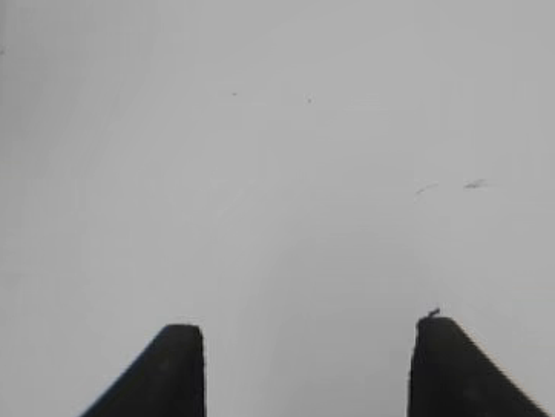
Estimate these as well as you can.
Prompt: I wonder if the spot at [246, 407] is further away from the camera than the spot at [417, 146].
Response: no

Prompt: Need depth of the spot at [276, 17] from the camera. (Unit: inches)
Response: around 18.1 inches

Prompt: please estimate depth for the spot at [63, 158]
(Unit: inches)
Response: around 16.3 inches

